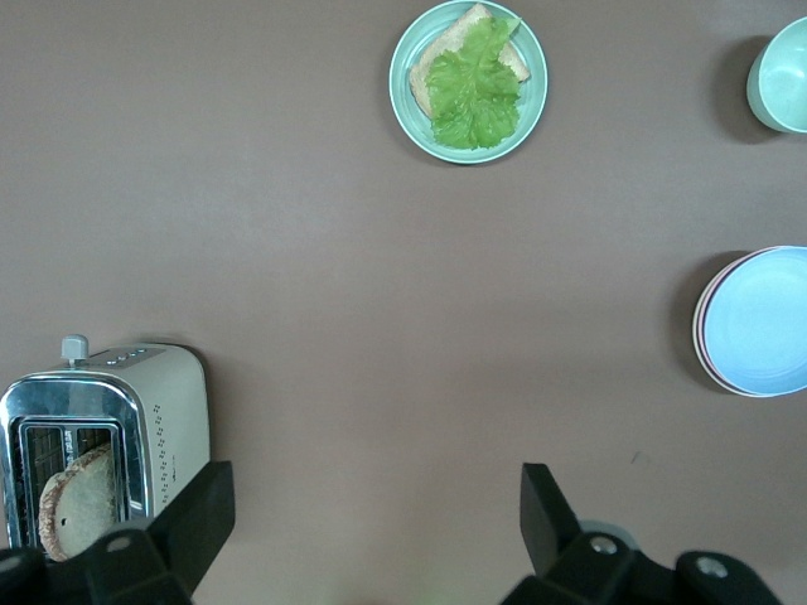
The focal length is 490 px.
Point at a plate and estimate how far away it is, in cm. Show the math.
Position in the image: (754, 315)
Edge pixels: (754, 256), (754, 395)
Size in the image = 395 - 256 = 139 px
Physical size ≈ 18.9 cm
Depth = focal length × physical size / size in the image = 490 × 18.9 / 139 = 66.6 cm
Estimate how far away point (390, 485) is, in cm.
70.4
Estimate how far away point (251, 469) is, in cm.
70.1
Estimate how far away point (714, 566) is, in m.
0.10
